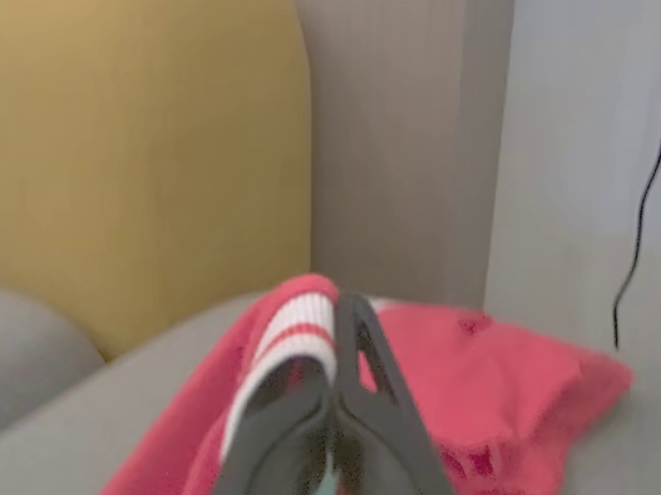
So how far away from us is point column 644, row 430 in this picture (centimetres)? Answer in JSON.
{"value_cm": 40.1}
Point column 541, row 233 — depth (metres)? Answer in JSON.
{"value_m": 0.896}
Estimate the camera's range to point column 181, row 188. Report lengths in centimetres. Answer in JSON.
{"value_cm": 58.7}
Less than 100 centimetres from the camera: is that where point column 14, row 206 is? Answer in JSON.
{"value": true}
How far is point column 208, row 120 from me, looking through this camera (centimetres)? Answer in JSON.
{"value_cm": 60.7}
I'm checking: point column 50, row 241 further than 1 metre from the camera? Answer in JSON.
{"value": false}
